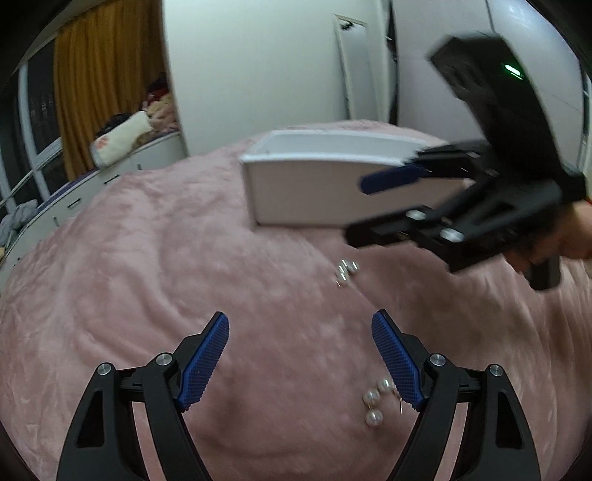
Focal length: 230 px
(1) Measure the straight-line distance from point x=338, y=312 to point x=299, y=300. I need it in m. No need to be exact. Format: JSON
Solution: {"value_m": 0.04}
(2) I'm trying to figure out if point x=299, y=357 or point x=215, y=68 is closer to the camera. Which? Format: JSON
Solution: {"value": "point x=299, y=357"}
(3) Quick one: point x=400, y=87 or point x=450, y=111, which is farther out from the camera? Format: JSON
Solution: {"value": "point x=400, y=87"}
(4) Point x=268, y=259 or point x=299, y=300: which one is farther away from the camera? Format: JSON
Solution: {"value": "point x=268, y=259"}
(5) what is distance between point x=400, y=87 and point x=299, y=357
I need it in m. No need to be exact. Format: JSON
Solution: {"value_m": 2.23}
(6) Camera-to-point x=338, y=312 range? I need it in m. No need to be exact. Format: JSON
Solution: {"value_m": 0.19}
